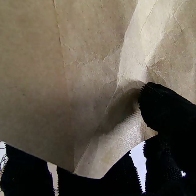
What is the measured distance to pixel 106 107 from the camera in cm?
9.0

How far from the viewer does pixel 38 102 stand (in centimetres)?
7.6

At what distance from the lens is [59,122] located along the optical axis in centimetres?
8.0

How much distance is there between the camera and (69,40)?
0.081 m

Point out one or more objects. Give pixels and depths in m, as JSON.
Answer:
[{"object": "envelope", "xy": [73, 56], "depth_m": 0.082}]

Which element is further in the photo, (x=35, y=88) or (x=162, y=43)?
(x=162, y=43)

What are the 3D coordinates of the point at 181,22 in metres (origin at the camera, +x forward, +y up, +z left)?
(0.125, 0.060, -0.066)

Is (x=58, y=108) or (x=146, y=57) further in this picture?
(x=146, y=57)

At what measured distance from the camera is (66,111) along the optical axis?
0.081 meters

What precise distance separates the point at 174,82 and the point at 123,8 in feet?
0.221

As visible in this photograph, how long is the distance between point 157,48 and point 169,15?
1.10 inches

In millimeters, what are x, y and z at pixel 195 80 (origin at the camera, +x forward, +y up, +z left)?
(133, 15, -83)

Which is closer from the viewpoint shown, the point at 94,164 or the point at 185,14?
the point at 94,164

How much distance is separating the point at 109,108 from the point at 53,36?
44 mm

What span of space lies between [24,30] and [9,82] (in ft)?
0.074

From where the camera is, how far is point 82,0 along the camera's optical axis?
0.271ft

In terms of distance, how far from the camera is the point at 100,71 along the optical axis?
0.286 ft

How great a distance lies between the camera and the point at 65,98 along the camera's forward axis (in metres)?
0.081
